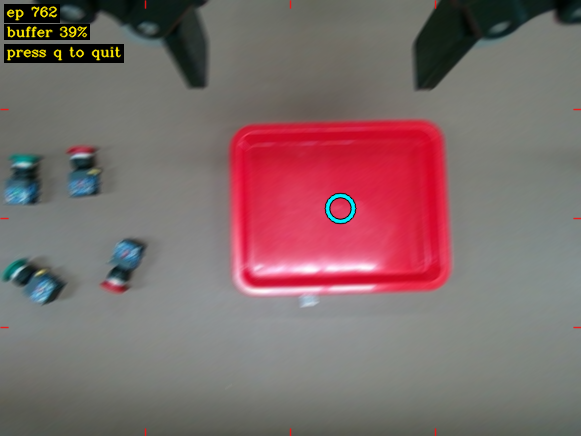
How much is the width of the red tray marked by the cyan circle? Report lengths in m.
0.333
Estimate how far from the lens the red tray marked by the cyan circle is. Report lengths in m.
0.568
